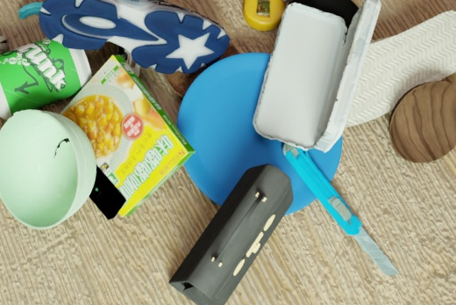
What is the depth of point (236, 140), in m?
1.078
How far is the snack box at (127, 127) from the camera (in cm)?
105.7
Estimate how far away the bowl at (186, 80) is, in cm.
114.5
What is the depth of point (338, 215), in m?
1.039
